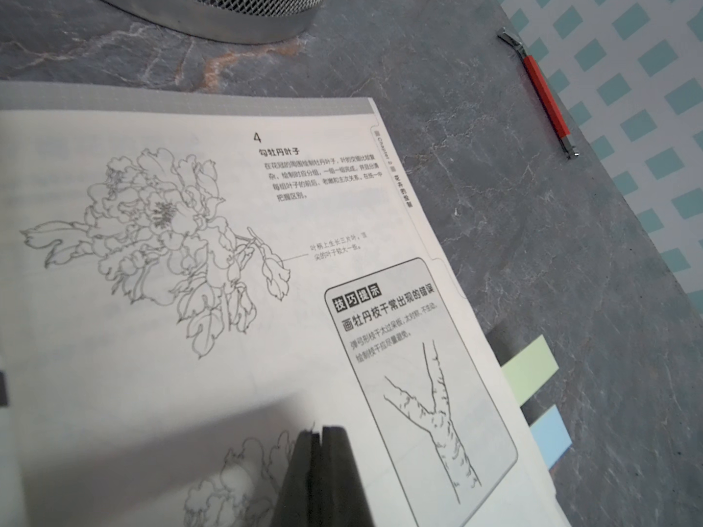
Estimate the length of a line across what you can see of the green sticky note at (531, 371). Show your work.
True size ≈ 2.3 cm
Opposite edges: (518, 354), (542, 384)
Size in pixels = √((542 - 518)² + (384 - 354)²) = 38 px
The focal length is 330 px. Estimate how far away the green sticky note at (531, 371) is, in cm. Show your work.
Depth = focal length × true size / size in pixels = 330 × 2.3 / 38 = 20.0 cm
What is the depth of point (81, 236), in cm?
9.9
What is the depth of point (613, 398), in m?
0.232
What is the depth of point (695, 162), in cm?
41.9
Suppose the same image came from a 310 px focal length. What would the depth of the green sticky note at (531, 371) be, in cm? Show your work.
Depth = focal length × true size / size in pixels = 310 × 2.3 / 38 = 18.8 cm
